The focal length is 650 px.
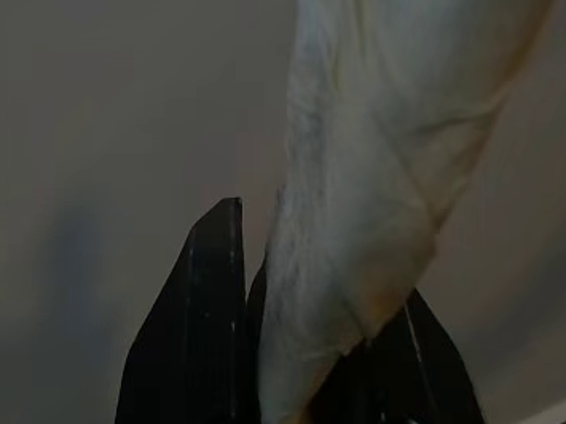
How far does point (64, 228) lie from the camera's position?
0.326 meters

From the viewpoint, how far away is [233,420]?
0.068 metres

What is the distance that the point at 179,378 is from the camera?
0.229 ft

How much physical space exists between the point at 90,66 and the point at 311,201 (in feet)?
0.776

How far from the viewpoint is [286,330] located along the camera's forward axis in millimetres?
70

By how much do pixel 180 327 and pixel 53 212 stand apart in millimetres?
264

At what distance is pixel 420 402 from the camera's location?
0.235 feet

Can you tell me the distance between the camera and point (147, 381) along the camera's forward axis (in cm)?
7.1

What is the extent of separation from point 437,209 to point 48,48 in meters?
0.242

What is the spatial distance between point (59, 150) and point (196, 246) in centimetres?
23.2

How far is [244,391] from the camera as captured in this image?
0.237ft

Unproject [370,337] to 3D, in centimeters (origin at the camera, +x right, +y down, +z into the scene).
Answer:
(0.9, 1.3, 7.2)

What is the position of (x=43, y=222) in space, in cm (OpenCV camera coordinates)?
(-11.9, 0.5, 32.0)

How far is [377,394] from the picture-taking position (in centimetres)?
7.1

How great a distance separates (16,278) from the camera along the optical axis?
33.9 cm

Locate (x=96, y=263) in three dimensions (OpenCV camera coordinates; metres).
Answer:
(-0.099, 0.027, 0.345)

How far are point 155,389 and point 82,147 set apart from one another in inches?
9.78
